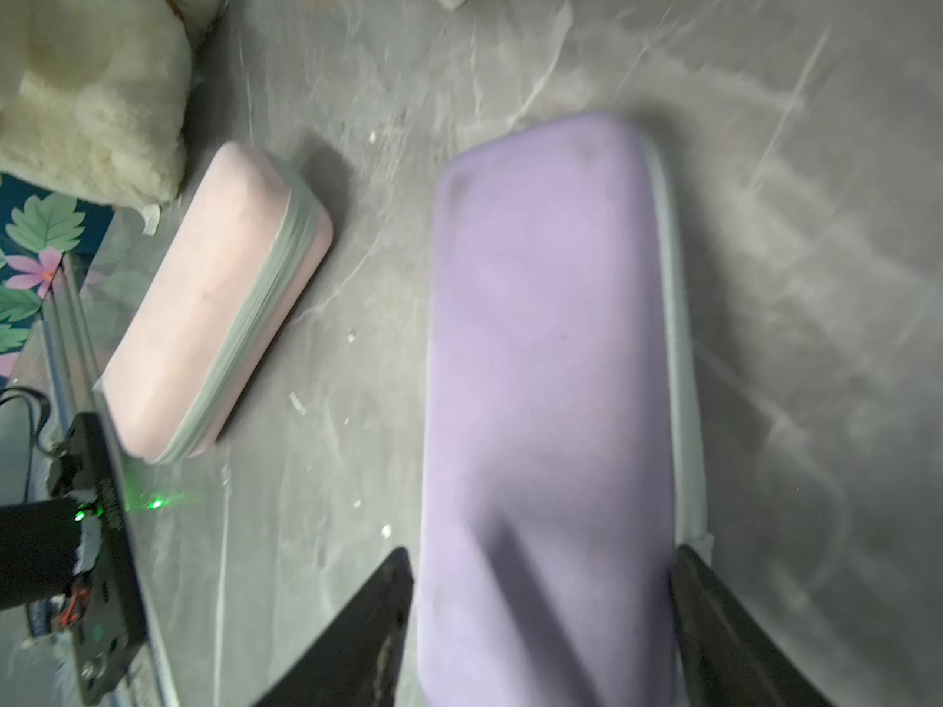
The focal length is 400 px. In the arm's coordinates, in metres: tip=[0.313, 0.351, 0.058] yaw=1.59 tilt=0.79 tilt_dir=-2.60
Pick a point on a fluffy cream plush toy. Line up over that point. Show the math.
Fluffy cream plush toy: at (65, 75)
Where the gripper would land: (538, 565)
Gap right in the image: about -0.329 m
Gap up in the image: about 0.242 m
Image right, in the arm's axes = (cos(yaw), sin(yaw)) = (cos(1.59), sin(1.59)) = (-0.019, 1.000)
Image up, in the arm's axes = (-sin(yaw), cos(yaw)) = (-1.000, -0.019)
Move = gap right * image right + gap up * image up = -0.329 * (-0.019, 1.000) + 0.242 * (-1.000, -0.019) = (-0.236, -0.334) m
Target = tip + move = (0.313, 0.351) + (-0.236, -0.334) = (0.077, 0.017) m
Length of the move = sqrt((-0.236)^2 + (-0.334)^2) = 0.409 m
Lined up before the move (within 0.02 m)? 0.409 >= 0.02, so no
